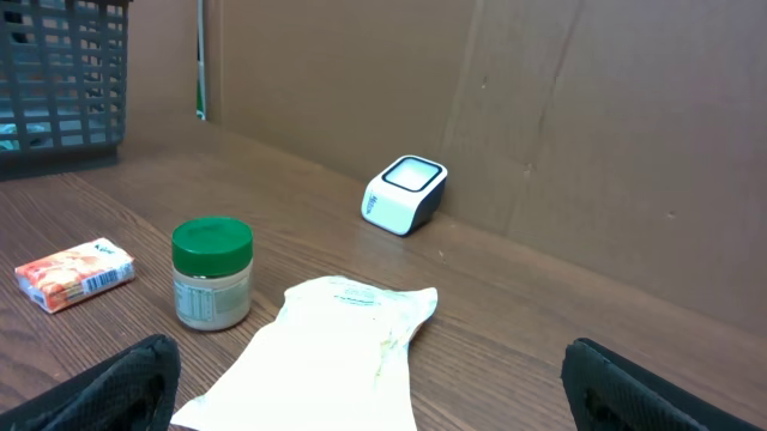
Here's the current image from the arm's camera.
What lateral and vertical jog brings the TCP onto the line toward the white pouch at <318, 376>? 47mm to the left, 160mm down
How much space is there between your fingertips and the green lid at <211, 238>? 274mm
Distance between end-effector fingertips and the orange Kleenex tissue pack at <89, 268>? 379mm
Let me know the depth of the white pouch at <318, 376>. 290mm
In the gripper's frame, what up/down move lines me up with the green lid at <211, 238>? 84mm down
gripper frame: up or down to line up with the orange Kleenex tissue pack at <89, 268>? down
